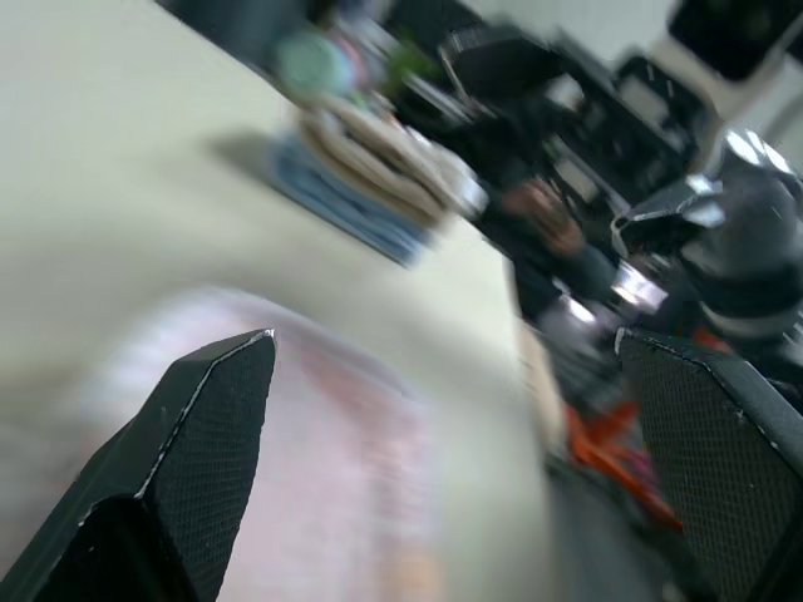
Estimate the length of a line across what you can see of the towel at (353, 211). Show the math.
Actual size: about 15.5 cm
Edges: (271, 151), (417, 257)
Size in the image = sqrt((417 - 271)^2 + (257 - 151)^2) = 180 px
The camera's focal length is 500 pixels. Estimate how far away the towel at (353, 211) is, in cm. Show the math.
Depth = focal length * actual size / size in the image = 500 * 15.5 / 180 = 43.1 cm
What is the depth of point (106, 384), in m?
0.18
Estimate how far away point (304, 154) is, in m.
0.41
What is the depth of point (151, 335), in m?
0.21
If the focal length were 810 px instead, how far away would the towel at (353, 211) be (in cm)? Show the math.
Depth = focal length * actual size / size in the image = 810 * 15.5 / 180 = 69.8 cm
